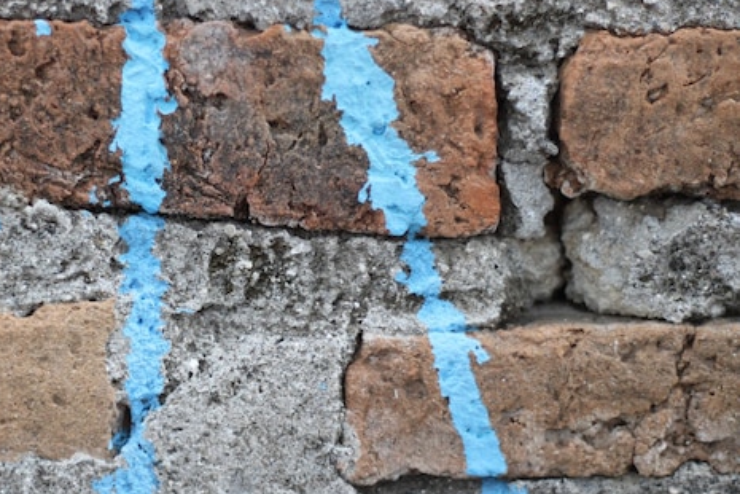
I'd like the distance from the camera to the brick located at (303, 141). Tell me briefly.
Relative to the camera, the brick located at (303, 141) sits at a depth of 49.4 centimetres.
